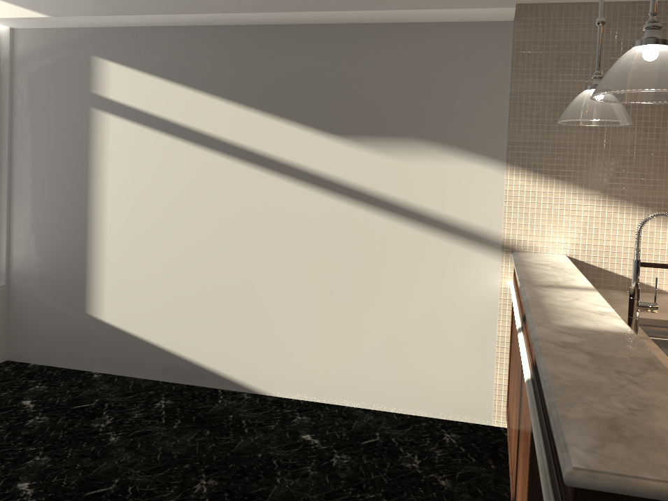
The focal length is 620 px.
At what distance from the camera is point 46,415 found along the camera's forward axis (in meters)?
3.85

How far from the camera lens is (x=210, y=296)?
14.2ft

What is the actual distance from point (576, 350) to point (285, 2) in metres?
2.78

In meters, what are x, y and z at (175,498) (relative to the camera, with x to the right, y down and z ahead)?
(-0.73, 1.14, 3.00)

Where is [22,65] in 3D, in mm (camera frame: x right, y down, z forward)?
(-2306, -1365, 4484)

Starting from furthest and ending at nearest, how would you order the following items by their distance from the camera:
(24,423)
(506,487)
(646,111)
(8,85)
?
(8,85) > (24,423) > (646,111) > (506,487)

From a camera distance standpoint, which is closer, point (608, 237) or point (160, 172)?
point (608, 237)

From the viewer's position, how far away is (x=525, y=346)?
2.39 metres

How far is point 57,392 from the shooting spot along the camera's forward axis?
4206 millimetres

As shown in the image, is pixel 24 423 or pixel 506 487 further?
pixel 24 423

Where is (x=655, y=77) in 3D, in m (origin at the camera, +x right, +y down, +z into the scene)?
(0.88, -0.47, 1.65)

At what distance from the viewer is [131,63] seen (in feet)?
14.0

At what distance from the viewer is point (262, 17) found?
3.80m

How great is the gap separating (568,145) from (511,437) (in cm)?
169

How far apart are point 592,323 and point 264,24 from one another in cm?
292

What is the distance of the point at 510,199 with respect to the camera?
3737 millimetres

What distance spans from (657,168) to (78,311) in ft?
13.1

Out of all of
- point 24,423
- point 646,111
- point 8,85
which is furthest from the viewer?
point 8,85

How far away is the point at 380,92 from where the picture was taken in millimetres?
3854

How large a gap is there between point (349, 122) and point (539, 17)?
1315mm

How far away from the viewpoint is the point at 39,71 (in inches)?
175

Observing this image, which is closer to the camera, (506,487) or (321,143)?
(506,487)

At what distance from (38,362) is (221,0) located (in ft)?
9.82
